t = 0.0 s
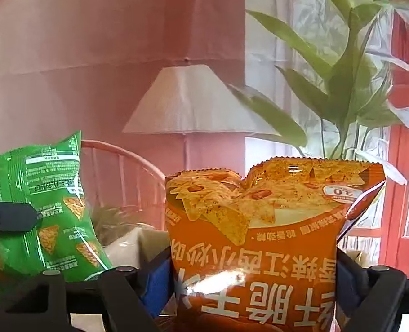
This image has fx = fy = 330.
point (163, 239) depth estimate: 419 millimetres
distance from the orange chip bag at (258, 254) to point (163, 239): 327 millimetres
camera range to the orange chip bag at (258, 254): 106 millimetres
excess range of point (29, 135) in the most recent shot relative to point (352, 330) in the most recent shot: 560 millimetres
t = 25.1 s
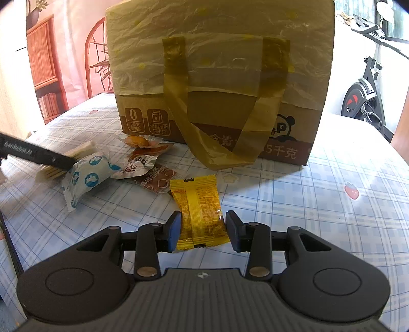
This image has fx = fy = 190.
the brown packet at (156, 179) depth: 206 millimetres
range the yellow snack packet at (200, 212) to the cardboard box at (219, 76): 142 millimetres
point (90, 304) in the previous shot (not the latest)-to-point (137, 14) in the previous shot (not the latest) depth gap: 461 millimetres
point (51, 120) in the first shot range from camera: 607 millimetres
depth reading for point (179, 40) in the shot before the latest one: 551 millimetres
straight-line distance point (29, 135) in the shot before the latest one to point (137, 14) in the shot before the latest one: 318 millimetres
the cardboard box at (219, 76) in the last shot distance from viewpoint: 188 millimetres
